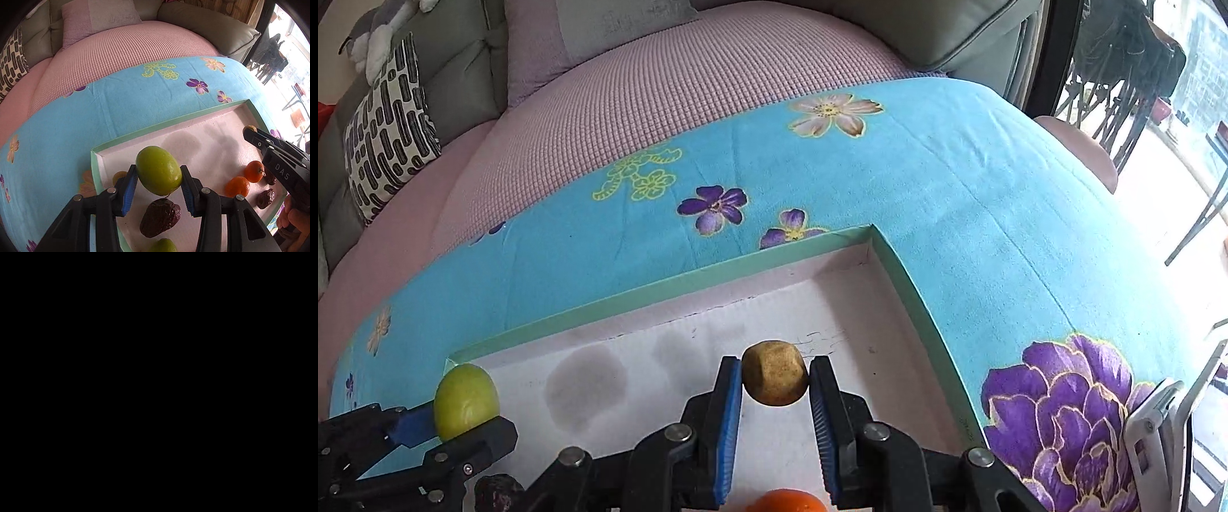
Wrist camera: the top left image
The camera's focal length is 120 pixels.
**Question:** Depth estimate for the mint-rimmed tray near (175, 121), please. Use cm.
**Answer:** I'd estimate 15.5 cm.

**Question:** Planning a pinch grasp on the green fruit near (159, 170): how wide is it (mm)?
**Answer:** Best guess: 48 mm.

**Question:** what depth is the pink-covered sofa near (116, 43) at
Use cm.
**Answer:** Around 27.7 cm.

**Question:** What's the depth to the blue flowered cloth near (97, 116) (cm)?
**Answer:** I'd say 17.8 cm.

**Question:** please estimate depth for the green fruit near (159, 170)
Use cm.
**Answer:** I'd say 9.4 cm.

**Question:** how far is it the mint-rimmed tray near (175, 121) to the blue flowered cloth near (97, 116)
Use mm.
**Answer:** It comes to 126 mm.

